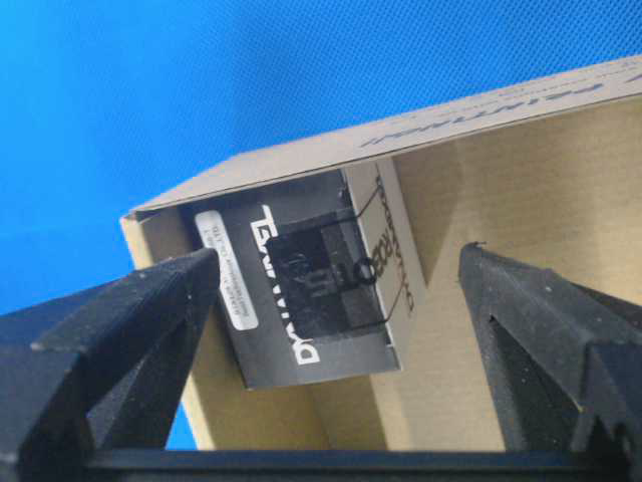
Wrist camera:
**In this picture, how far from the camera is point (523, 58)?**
Around 20.9 centimetres.

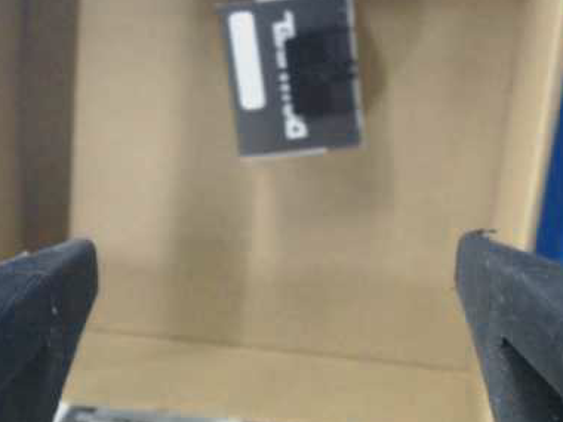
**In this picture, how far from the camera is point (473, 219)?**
Around 41.9 centimetres.

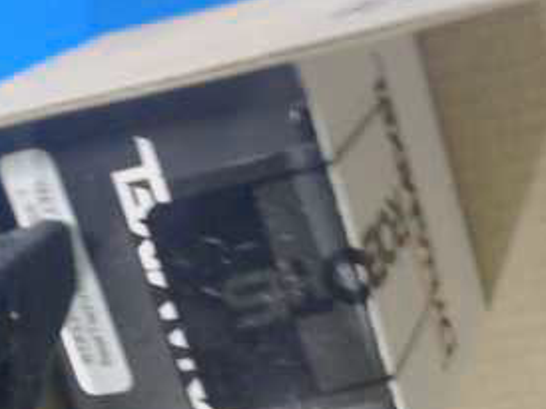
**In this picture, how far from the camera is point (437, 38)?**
Around 22.3 centimetres.

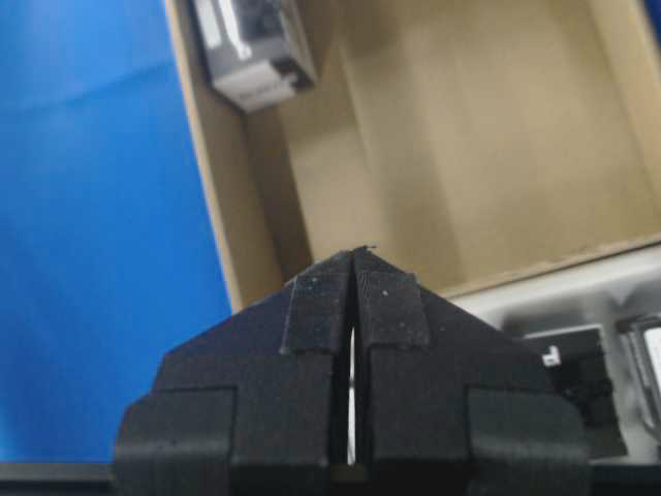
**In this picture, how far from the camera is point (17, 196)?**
Around 45.9 centimetres.

